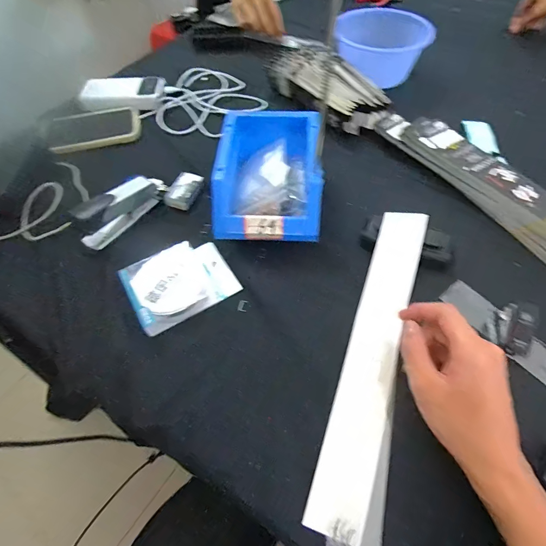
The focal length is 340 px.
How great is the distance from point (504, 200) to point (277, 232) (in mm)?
291

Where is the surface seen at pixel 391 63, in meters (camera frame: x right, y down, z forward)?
(0.209, -0.370, 0.608)

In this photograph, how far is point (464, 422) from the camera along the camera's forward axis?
0.26 m

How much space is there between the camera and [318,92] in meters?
0.53

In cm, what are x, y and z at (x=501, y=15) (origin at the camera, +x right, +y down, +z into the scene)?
(52.8, -59.6, 79.5)

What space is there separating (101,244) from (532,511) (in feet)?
1.58

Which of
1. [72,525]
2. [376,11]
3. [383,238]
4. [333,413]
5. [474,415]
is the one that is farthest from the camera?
[72,525]

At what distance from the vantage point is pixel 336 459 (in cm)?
30.1

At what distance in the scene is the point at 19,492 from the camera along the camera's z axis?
0.60 meters

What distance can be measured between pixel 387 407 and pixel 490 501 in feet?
0.32

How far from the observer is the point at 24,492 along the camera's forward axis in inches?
23.74

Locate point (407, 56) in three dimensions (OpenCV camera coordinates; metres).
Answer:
(0.236, -0.380, 0.602)

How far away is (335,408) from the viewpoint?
32.1 centimetres

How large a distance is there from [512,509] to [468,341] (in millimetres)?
117

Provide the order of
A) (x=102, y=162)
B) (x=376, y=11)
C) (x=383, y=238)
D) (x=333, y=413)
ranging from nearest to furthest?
(x=333, y=413)
(x=383, y=238)
(x=102, y=162)
(x=376, y=11)

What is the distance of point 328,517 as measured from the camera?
0.28m

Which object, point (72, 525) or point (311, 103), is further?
point (72, 525)

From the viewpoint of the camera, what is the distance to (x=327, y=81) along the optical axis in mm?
541

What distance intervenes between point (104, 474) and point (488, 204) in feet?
2.73

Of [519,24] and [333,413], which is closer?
[333,413]

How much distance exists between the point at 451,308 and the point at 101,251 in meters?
0.40

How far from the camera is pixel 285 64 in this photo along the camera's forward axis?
60.6cm

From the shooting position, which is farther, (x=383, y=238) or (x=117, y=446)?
(x=117, y=446)
